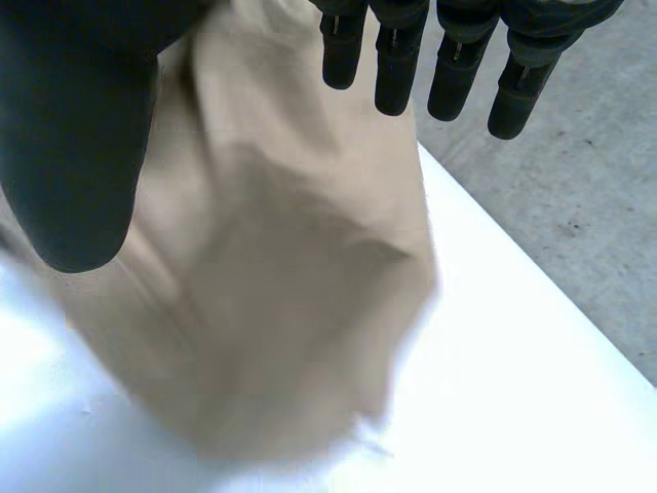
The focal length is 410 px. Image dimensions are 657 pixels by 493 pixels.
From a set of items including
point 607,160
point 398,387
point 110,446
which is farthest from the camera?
point 607,160

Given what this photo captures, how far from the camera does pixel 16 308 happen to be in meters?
0.284

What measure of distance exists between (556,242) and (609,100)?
20.1cm

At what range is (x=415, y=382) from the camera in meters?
0.394

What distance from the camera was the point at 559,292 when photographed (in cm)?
58.8

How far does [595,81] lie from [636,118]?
7.1 centimetres

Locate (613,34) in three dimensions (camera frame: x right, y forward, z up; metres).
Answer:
(0.370, 0.514, 0.268)

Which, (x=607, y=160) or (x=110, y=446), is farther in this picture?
(x=607, y=160)

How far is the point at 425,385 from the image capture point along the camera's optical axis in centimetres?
39.8

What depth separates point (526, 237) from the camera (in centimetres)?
61.7

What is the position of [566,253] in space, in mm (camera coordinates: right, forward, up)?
(351, 585, -15)

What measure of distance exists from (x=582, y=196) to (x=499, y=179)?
11.7 centimetres

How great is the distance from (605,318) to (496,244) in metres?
0.180

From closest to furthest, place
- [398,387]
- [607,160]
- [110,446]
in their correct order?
[110,446], [398,387], [607,160]

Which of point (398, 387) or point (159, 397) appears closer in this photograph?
point (159, 397)

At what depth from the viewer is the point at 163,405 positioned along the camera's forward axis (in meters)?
0.292

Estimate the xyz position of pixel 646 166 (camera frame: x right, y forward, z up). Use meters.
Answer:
(0.412, 0.513, 0.098)

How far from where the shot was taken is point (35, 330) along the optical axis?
0.927 feet

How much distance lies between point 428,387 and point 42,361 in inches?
12.86

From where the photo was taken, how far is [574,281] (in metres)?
0.583

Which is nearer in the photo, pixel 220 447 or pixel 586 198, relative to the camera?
pixel 220 447

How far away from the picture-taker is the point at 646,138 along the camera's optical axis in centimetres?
50.9

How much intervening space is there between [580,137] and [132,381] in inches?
23.99
